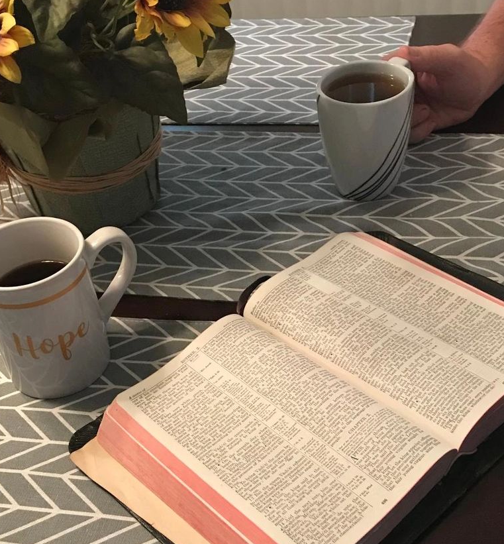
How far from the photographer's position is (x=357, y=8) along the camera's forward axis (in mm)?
1935

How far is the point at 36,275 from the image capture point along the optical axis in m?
0.64

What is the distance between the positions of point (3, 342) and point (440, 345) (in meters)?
0.36

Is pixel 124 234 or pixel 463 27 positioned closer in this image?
pixel 124 234

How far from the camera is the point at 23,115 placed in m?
0.61

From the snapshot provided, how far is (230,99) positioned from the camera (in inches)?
41.1

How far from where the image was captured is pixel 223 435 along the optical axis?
1.88 feet

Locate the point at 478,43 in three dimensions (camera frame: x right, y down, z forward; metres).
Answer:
(0.30, -0.30, 1.00)

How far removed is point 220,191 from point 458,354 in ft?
1.23

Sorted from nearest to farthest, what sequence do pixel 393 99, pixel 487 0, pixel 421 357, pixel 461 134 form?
pixel 421 357
pixel 393 99
pixel 461 134
pixel 487 0

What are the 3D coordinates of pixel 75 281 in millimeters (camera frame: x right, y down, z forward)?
(-140, 7, 600)

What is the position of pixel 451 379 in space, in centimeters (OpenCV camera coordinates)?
(15, 8, 59)

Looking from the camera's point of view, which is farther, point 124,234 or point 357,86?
point 357,86

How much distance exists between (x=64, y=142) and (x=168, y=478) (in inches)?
11.6

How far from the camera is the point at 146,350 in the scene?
0.69m

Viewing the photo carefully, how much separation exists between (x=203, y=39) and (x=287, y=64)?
1.55 ft

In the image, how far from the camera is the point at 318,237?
801mm

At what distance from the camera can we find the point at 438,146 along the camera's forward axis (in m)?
0.92

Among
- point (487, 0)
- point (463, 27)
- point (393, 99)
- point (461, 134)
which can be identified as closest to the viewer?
point (393, 99)

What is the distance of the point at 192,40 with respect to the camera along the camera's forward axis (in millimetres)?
615

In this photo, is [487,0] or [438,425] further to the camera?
[487,0]

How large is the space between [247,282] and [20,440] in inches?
10.3

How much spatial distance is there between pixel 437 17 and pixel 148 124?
1.96ft
